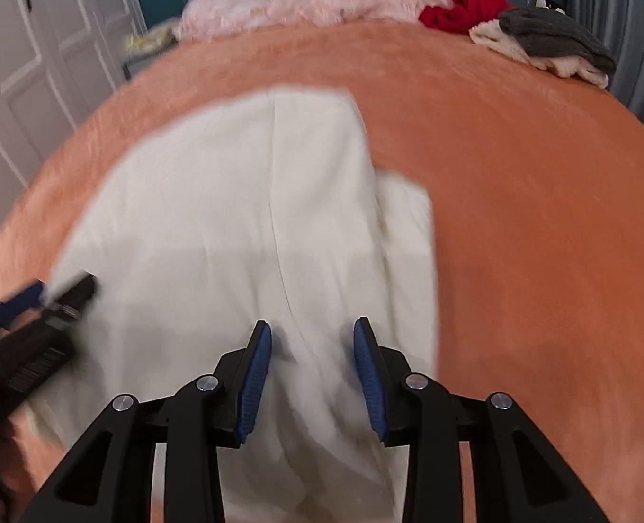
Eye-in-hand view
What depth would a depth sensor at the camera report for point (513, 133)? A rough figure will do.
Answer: 309 millimeters.
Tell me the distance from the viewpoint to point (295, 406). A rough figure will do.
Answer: 105 millimeters.
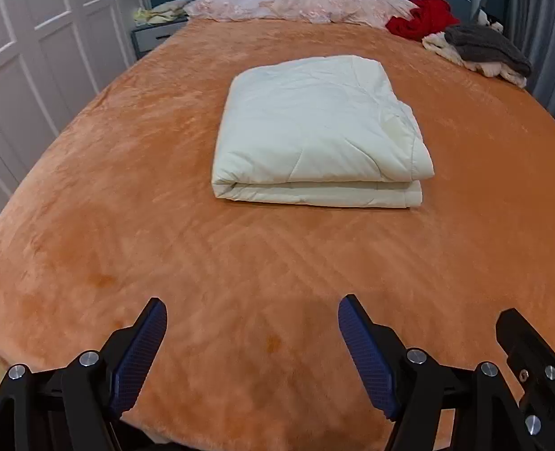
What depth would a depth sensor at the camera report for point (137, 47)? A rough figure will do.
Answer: 1460 millimeters.
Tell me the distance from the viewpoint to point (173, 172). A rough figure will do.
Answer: 377 millimeters.
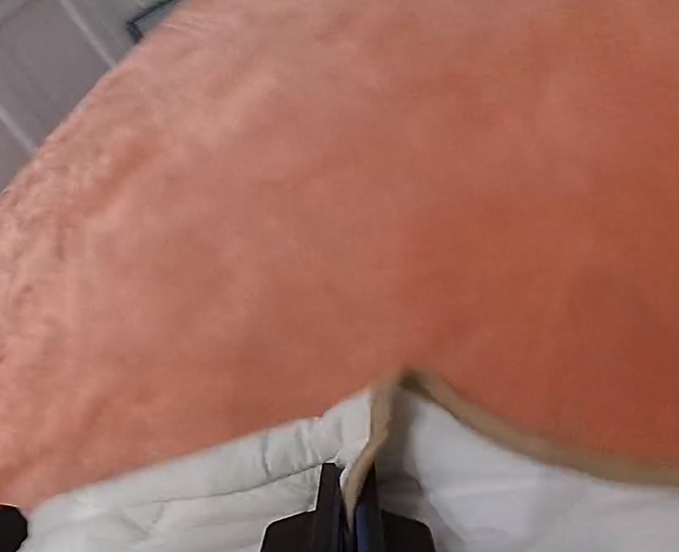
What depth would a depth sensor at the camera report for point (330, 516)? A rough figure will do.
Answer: 92 millimeters.
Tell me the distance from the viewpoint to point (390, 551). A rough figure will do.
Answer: 82 millimeters.
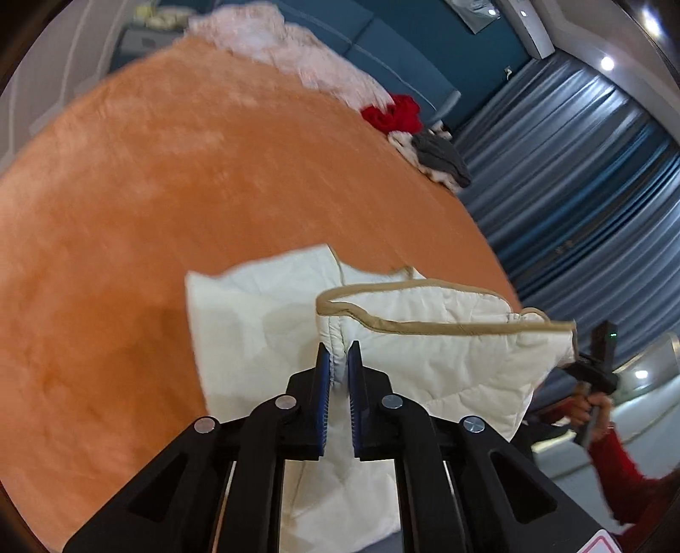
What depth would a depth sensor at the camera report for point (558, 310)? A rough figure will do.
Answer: 1244 millimeters.
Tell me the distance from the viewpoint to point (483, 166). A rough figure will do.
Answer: 1794 millimeters.
